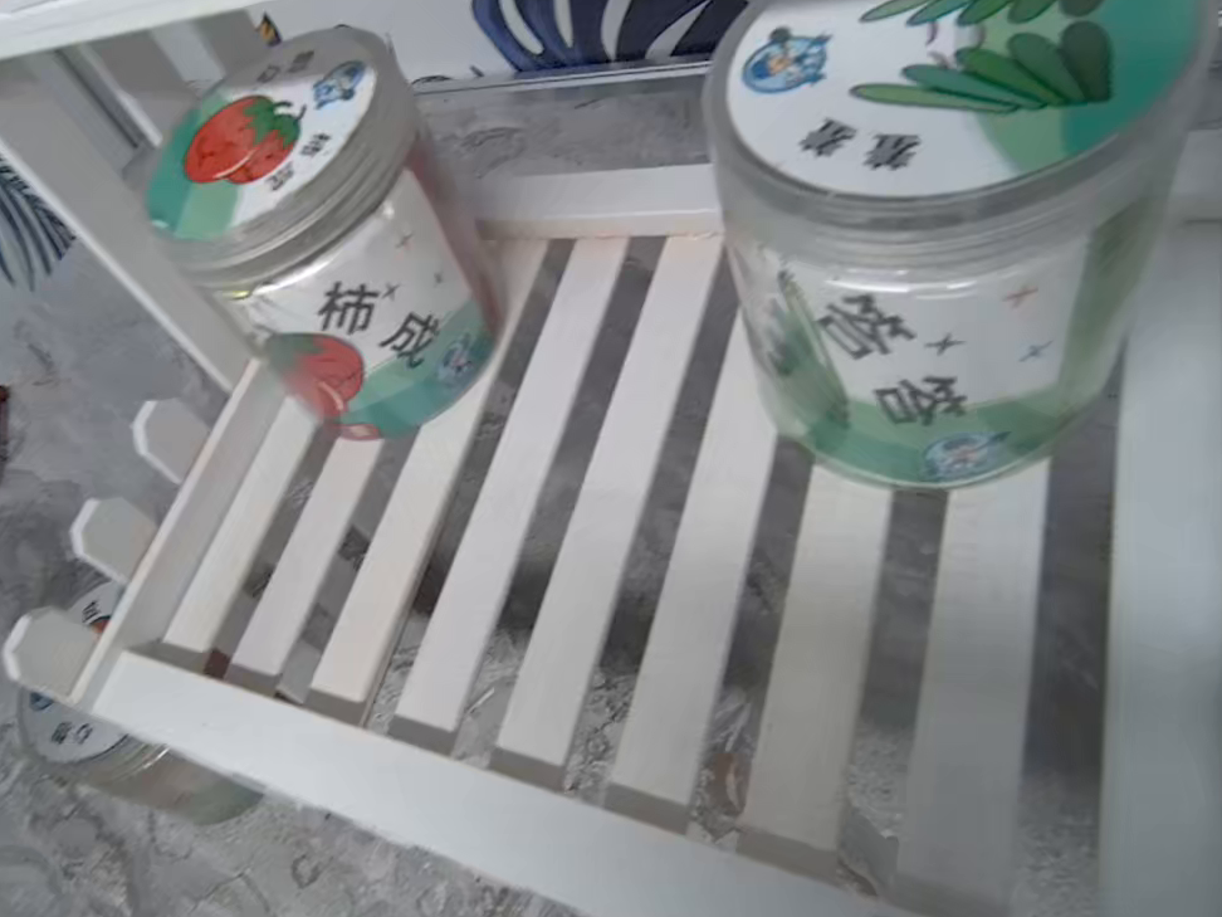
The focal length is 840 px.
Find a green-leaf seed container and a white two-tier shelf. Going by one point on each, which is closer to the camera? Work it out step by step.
Green-leaf seed container: pixel (958, 186), depth ≈ 13.9 cm
White two-tier shelf: pixel (699, 601), depth ≈ 21.2 cm
Comparison: 13.9 < 21.2
Closer to the camera: green-leaf seed container
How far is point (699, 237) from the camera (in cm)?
27.3
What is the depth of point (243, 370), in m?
0.303
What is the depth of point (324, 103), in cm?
22.8
